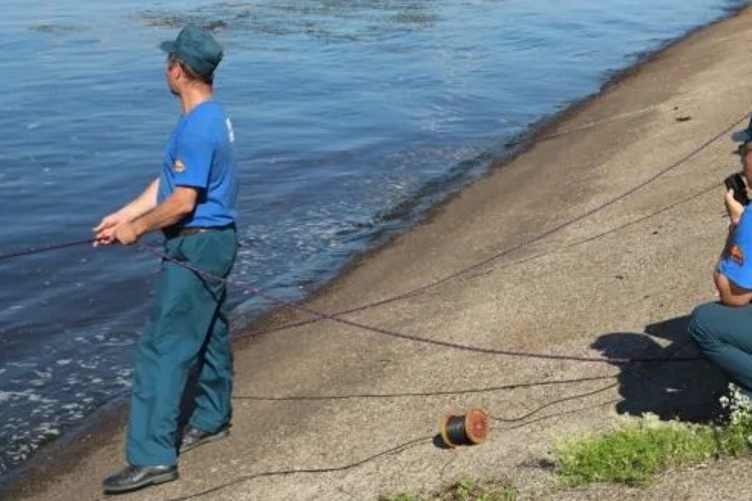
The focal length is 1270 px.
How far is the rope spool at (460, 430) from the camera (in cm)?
566.4
